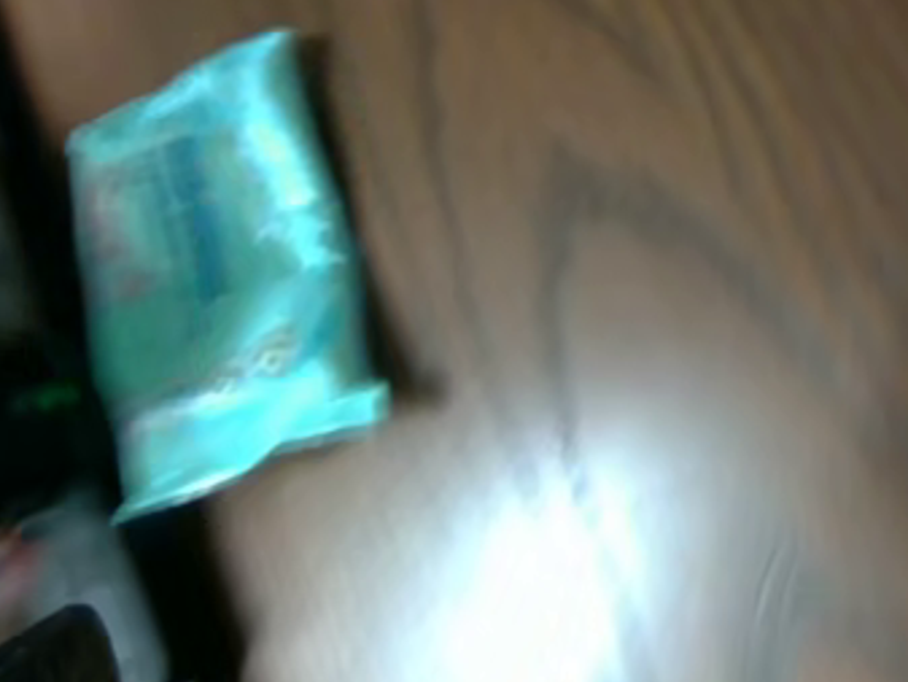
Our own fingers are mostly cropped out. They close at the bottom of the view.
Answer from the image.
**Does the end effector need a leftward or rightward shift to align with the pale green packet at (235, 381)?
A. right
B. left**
B

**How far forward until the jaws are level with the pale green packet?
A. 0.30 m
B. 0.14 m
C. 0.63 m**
B

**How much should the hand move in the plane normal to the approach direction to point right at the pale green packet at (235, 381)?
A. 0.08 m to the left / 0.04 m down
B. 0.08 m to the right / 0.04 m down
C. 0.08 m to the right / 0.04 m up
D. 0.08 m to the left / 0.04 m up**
A

